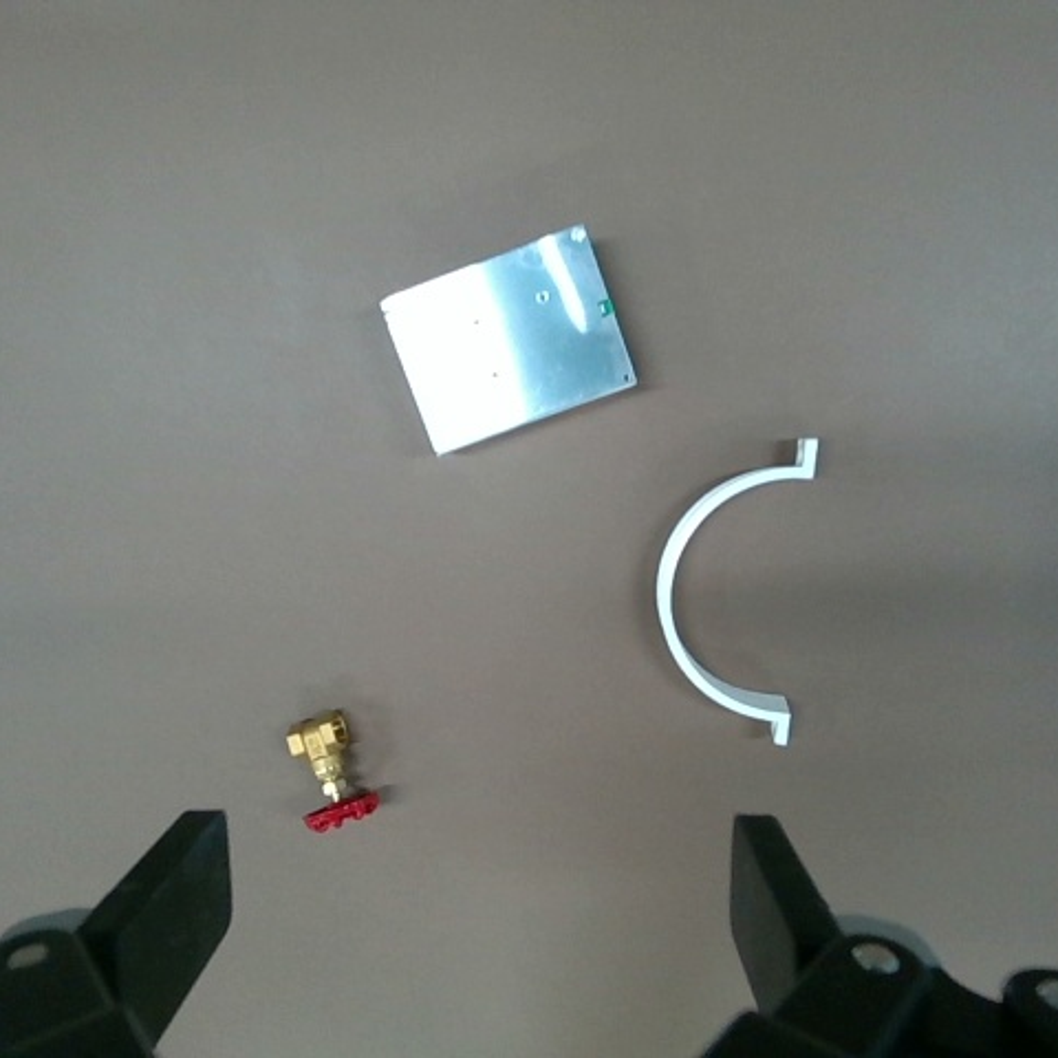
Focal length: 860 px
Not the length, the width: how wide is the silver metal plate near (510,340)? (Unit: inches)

5.1

